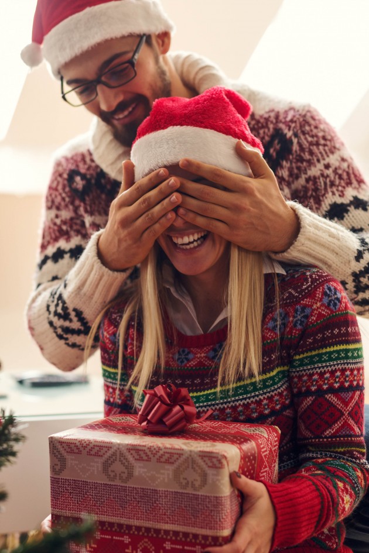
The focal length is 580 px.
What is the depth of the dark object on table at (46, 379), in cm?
212.3
